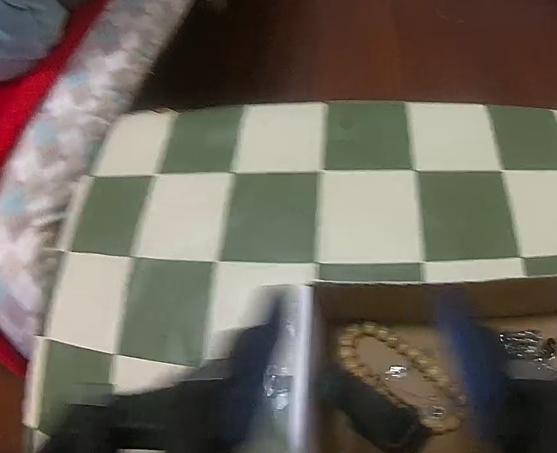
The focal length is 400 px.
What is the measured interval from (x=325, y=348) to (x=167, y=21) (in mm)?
553

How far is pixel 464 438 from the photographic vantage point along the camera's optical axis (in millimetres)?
211

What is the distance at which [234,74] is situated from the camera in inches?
43.01

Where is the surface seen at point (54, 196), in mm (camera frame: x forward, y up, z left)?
(386, 26, 249)

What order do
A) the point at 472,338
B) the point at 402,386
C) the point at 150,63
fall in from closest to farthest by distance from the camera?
1. the point at 472,338
2. the point at 402,386
3. the point at 150,63

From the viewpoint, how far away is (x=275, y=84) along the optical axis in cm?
104.4

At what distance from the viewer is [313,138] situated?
0.343 meters

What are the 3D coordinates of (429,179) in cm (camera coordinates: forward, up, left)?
(30.3, 3.7, -12.2)

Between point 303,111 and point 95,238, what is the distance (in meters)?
0.227

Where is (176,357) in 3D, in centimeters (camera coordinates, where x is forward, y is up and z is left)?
(27.4, -9.5, 7.7)

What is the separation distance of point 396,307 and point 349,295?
0.034 meters

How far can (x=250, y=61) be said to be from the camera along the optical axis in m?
1.111

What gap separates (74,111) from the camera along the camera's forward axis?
16.68 inches

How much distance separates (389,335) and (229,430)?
192 millimetres

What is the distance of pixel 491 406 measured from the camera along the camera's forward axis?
3.03 inches

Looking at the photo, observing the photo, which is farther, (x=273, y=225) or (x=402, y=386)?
(x=273, y=225)

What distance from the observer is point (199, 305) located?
0.289 metres

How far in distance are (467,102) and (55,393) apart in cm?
103.8

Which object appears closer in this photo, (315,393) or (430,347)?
(315,393)

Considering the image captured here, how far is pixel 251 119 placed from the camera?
367 mm

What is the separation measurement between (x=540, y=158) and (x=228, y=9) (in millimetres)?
1305

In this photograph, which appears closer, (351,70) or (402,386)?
(402,386)

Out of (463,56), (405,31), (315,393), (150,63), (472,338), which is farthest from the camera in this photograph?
(405,31)
